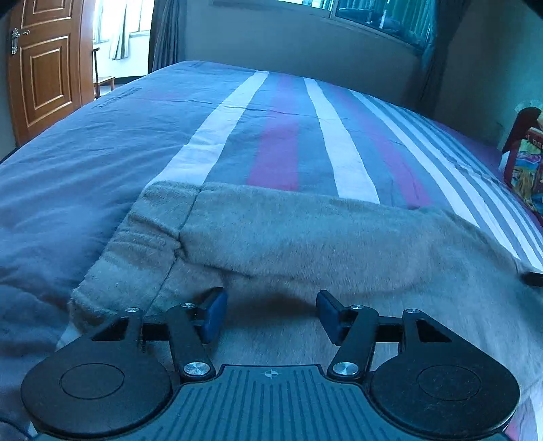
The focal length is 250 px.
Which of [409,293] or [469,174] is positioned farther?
[469,174]

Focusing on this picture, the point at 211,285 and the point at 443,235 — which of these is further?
the point at 443,235

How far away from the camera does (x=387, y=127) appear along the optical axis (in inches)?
22.50

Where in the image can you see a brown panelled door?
[44,68]

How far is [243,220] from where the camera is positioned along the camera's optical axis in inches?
7.00

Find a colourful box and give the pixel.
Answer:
(524, 169)

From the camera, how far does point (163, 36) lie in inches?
47.44

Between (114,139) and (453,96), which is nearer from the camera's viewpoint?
(114,139)

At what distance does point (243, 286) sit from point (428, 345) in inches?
4.35

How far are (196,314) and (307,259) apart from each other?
88 millimetres

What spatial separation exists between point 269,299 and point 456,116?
2.417 metres

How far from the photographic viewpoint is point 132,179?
9.40 inches

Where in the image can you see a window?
(373,13)

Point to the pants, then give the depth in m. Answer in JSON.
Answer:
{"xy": [305, 231], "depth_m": 0.184}

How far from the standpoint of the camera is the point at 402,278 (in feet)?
0.582

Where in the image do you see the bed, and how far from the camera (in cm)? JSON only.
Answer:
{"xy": [278, 135], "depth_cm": 37.5}

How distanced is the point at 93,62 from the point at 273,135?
2435 mm

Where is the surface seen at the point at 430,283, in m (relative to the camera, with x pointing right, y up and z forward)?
(0.140, -0.042, 0.184)

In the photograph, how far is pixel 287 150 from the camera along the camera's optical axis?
0.339 meters

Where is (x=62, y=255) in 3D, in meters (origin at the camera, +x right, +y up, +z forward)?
(-0.169, -0.017, 0.154)

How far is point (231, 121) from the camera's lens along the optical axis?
39.1 centimetres

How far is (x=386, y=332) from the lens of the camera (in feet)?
0.284
